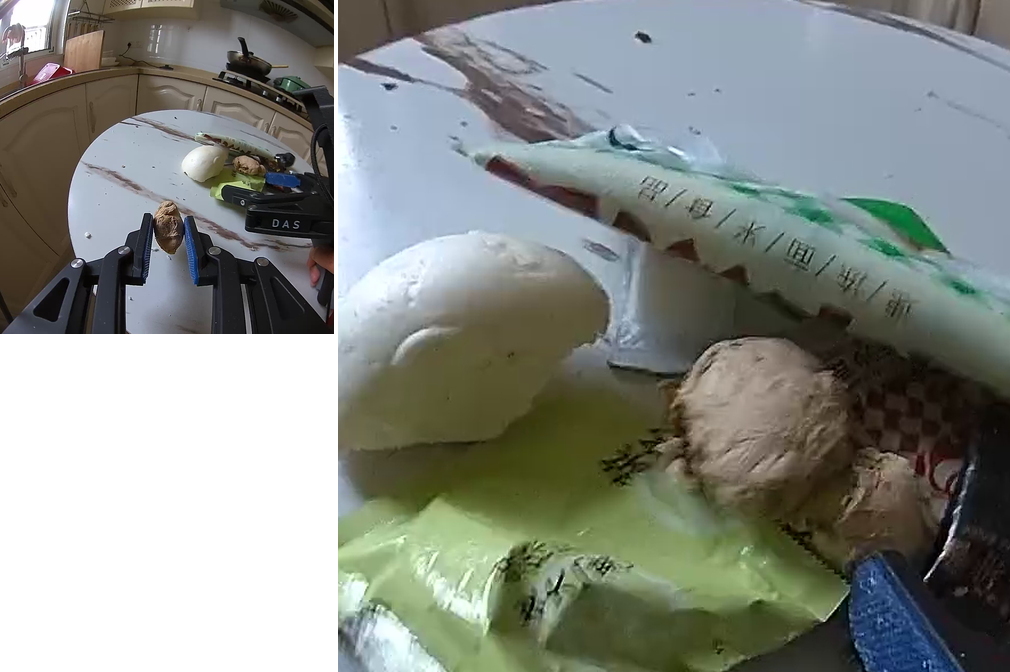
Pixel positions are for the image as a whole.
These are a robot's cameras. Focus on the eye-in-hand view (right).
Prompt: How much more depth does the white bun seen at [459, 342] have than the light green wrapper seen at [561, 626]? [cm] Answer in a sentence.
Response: The white bun seen at [459, 342] is farther from the camera than the light green wrapper seen at [561, 626] by 2.4 cm.

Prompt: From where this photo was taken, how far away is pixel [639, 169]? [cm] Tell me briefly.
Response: Pixel [639, 169] appears at a camera distance of 13.3 cm.

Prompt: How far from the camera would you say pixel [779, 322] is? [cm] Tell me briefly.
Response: Looking through the camera, pixel [779, 322] is about 13.7 cm away.

